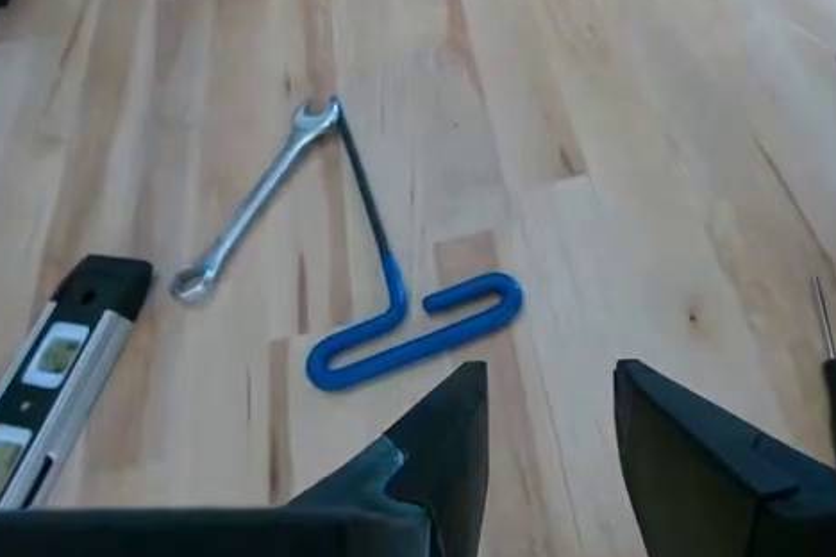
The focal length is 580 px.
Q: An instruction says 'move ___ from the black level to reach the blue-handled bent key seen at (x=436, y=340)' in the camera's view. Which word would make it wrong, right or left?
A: Left
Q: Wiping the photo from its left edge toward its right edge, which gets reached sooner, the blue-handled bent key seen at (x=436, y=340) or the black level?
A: The black level
